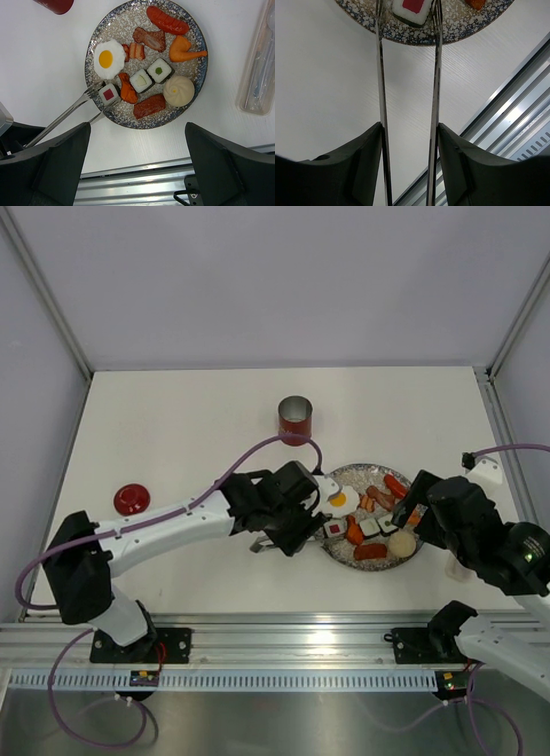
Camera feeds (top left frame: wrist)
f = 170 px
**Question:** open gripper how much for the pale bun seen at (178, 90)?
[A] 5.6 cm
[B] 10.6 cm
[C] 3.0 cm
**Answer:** [A]

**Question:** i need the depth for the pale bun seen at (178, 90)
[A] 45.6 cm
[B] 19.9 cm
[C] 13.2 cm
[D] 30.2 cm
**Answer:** [D]

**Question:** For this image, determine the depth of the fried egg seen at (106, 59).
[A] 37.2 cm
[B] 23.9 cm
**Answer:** [A]

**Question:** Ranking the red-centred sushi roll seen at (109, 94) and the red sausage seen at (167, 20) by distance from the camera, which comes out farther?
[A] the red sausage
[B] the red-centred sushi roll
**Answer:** [B]

